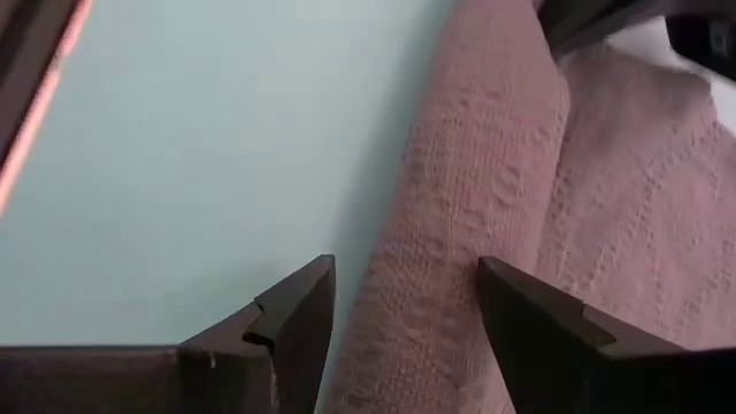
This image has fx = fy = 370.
[request] Is it more than 7 centimetres from the camera to pixel (329, 216)? (yes/no)
[reply] Yes.
[request] Could you estimate how far pixel (39, 304) is from the camera (cm)? Roughly is fine. Digits only.
[reply] 11
[request] Out of pixel (639, 372) and pixel (478, 237), which one is the farther away?
[reply] pixel (478, 237)
[request] how far apart pixel (392, 266) and pixel (143, 93)
Answer in cm. Roughly is fine. Digits only.
[reply] 10
[request] Work out how far pixel (392, 266) is from the camera's viewpoint. Answer in cm. Roughly is fine. Digits only.
[reply] 11
